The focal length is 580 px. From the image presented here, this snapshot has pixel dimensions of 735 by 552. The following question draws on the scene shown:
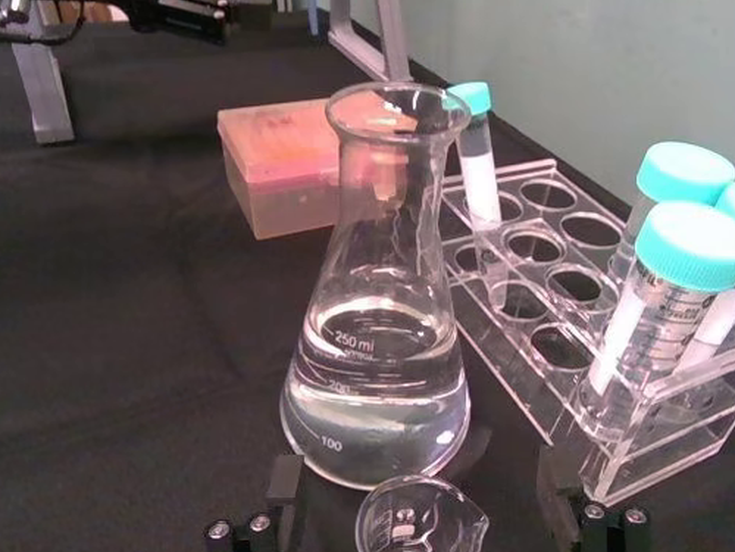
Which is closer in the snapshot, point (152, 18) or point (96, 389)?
point (96, 389)

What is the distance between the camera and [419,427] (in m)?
0.225

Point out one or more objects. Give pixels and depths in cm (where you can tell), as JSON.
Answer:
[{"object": "beaker", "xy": [419, 532]}, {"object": "flask", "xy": [377, 386], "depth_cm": 21.5}]

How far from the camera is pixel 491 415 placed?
271 mm

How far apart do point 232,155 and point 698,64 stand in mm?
535

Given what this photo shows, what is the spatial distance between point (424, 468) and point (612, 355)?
87 millimetres

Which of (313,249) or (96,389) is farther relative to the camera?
(313,249)

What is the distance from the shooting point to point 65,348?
297mm

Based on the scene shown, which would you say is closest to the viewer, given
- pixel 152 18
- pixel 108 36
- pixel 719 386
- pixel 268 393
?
pixel 719 386

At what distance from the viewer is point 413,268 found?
20.0cm

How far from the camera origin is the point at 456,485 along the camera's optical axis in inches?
9.54

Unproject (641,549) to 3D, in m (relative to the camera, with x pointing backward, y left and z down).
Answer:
(-0.121, -0.059, 0.059)

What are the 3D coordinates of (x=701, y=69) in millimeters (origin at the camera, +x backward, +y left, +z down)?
(-611, -368, -227)

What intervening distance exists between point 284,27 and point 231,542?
27.06 inches

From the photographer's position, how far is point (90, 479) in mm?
242

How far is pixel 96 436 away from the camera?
258 mm

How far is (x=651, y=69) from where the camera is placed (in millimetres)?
665

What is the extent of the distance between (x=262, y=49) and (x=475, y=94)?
0.452 metres
